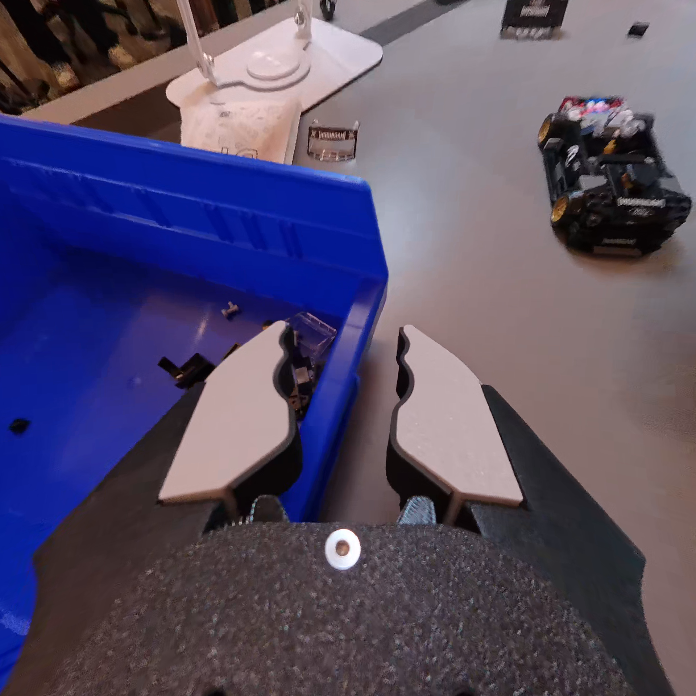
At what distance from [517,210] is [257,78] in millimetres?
322

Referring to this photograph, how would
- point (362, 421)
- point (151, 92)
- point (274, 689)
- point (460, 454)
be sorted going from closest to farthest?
1. point (274, 689)
2. point (460, 454)
3. point (362, 421)
4. point (151, 92)

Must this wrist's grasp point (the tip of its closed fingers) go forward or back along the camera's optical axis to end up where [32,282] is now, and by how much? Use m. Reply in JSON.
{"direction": "forward", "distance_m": 0.095}

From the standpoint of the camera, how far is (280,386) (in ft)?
0.307

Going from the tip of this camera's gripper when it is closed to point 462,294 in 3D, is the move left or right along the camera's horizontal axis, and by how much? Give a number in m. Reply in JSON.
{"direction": "right", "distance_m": 0.086}

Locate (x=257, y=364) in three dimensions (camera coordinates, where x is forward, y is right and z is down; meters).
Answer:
(0.098, -0.030, 0.006)

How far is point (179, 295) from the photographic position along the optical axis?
23.0 cm

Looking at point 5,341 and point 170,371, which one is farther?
point 5,341

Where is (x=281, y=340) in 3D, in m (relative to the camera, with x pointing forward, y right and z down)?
(0.112, -0.025, -0.003)

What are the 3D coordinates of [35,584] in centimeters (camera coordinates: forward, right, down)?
(13.3, -14.3, 10.8)

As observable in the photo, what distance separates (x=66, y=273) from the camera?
0.246 meters

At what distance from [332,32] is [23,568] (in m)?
0.572

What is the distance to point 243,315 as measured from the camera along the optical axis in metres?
0.220

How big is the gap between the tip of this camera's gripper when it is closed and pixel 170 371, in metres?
0.133

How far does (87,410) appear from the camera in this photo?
198 millimetres

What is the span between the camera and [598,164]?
223 mm

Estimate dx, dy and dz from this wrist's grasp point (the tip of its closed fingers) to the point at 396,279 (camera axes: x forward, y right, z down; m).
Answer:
(0.083, 0.039, -0.044)

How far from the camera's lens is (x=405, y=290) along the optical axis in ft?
0.730

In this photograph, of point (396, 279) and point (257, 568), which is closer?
point (257, 568)

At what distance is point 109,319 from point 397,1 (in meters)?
0.546

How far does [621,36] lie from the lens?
332 mm

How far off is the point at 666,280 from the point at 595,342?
0.259ft

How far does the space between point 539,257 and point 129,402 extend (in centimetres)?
31.7

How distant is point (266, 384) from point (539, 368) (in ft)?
0.599

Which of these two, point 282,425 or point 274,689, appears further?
point 282,425

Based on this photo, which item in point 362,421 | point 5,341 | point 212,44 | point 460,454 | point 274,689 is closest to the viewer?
point 274,689

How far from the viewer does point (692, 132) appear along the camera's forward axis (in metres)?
0.266
